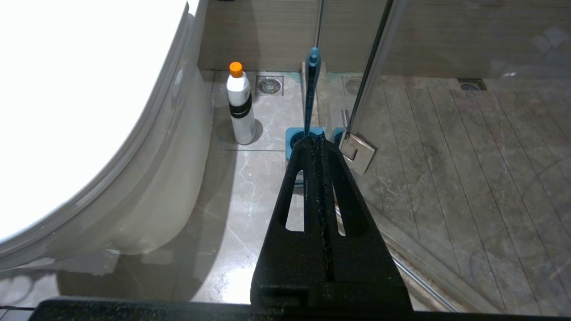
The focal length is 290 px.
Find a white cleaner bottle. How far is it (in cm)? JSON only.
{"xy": [237, 84], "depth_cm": 68.1}
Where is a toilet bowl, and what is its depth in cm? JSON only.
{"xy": [104, 162], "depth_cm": 33.9}
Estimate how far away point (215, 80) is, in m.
0.97
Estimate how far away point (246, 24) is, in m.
0.85
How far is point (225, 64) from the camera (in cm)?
96.3
